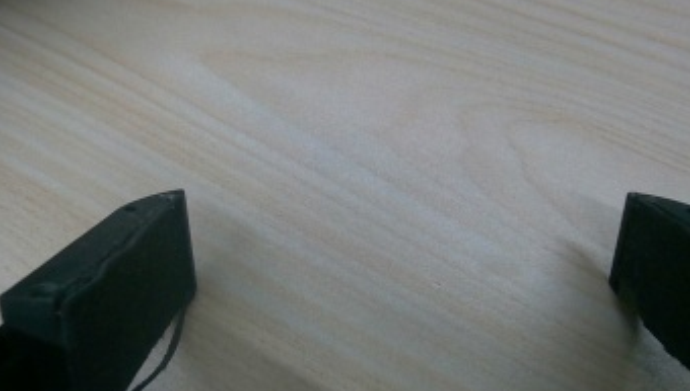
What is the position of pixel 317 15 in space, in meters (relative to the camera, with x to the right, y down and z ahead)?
(-0.008, -0.055, 0.133)

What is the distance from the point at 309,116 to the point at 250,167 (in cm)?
2.1

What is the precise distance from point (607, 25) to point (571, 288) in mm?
84

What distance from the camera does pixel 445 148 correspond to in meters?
0.11

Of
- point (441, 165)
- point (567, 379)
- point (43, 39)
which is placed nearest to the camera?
point (567, 379)

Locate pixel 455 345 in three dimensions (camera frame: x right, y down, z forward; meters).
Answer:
(0.023, 0.031, 0.093)

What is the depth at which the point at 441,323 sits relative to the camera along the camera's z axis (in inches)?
3.73

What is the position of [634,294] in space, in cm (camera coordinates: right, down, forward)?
(5.6, 1.9, 8.3)

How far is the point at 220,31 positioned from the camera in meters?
0.13

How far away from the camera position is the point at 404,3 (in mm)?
135

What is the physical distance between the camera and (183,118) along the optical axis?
0.12 metres

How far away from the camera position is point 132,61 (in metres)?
0.13

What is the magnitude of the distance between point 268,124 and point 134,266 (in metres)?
0.06

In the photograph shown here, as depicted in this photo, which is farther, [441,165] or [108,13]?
[108,13]

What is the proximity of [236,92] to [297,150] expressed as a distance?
0.086ft

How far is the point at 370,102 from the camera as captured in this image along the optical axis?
4.69 inches

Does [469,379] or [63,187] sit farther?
[63,187]

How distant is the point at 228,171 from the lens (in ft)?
0.37

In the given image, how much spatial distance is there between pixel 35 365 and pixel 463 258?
7.9 cm

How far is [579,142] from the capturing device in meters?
0.11

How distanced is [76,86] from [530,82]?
0.13 m

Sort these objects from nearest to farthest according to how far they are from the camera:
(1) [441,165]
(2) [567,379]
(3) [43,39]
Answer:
(2) [567,379] → (1) [441,165] → (3) [43,39]

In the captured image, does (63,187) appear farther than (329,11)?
No
